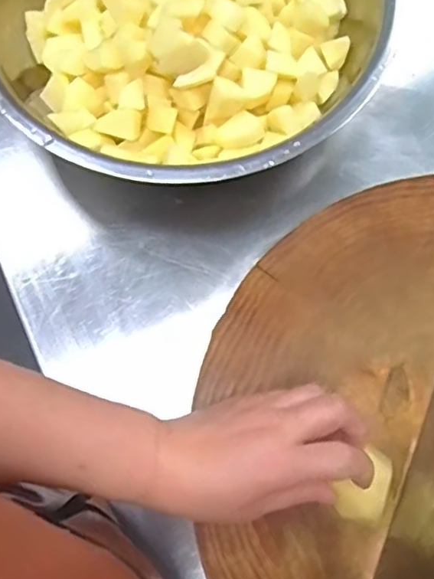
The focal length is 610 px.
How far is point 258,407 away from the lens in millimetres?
395

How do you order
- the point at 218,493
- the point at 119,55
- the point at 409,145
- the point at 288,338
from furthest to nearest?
1. the point at 409,145
2. the point at 119,55
3. the point at 288,338
4. the point at 218,493

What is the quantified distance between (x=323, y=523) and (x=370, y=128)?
0.368m

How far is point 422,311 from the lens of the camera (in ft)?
1.502

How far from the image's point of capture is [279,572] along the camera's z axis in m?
0.407

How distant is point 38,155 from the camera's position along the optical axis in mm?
590

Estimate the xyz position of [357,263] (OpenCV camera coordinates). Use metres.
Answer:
(0.107, -0.021, 0.466)

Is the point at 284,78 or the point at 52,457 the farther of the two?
the point at 284,78

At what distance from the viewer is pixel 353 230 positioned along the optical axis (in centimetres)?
47.1

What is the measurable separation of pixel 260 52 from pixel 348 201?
18.2 centimetres

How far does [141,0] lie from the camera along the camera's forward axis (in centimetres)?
56.9

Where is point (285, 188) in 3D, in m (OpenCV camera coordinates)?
(0.067, -0.099, 0.591)

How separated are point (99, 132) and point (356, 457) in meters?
0.364

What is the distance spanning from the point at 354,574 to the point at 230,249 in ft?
0.936

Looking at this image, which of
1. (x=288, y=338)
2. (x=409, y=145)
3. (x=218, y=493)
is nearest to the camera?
(x=218, y=493)

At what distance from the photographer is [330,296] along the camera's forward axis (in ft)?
1.504

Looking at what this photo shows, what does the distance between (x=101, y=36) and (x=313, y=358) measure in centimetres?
36.2

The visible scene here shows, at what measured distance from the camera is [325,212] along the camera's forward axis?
47.6 cm

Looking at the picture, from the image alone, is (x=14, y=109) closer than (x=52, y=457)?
No

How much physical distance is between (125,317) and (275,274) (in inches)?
6.31

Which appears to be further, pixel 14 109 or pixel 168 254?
pixel 168 254

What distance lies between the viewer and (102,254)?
56.6cm

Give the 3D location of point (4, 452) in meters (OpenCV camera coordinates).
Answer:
(-0.110, 0.084, 0.321)
